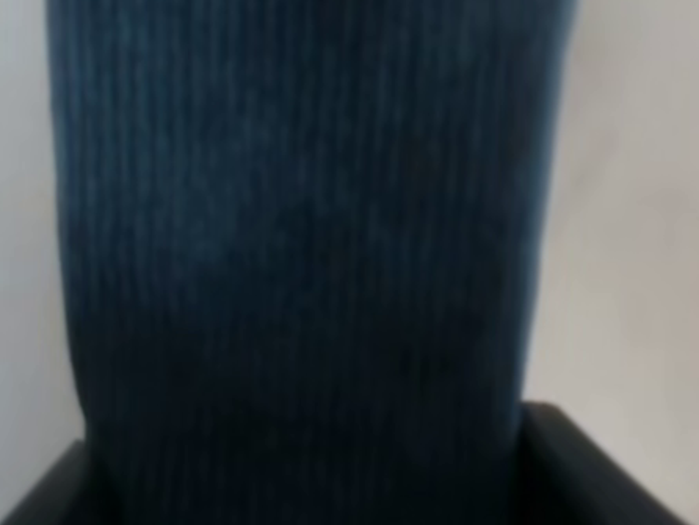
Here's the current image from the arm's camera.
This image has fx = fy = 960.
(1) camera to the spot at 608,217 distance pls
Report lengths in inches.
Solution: ~13.6 inches.
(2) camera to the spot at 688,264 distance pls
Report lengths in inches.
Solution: ~13.8 inches.
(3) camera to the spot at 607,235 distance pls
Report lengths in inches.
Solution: ~13.6 inches.
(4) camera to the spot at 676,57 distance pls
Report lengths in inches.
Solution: ~13.9 inches.
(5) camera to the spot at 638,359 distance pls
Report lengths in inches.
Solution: ~13.6 inches.
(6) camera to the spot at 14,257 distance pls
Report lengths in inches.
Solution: ~11.9 inches.
